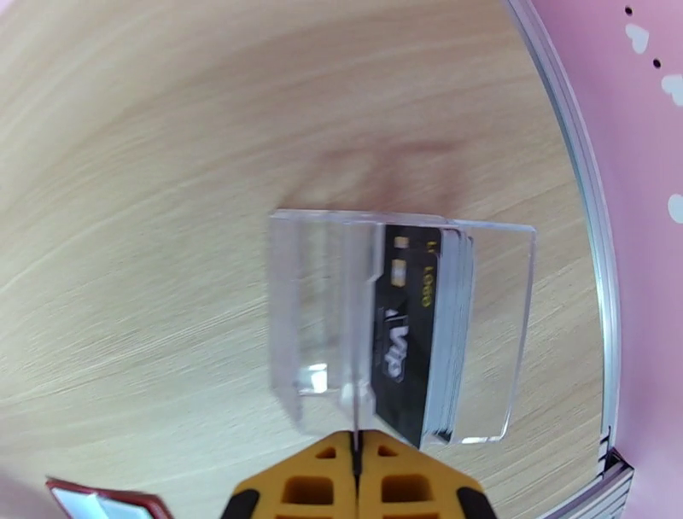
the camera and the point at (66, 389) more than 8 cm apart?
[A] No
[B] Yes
[B] Yes
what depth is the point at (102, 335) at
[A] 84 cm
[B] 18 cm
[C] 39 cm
[B] 18 cm
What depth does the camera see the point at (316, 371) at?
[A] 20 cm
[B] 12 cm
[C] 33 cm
[A] 20 cm
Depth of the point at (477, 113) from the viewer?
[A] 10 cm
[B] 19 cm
[B] 19 cm
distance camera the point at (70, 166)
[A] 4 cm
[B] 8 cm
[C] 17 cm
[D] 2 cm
[C] 17 cm
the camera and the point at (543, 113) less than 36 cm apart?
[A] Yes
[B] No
[A] Yes
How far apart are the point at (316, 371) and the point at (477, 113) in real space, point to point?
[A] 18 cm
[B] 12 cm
[A] 18 cm
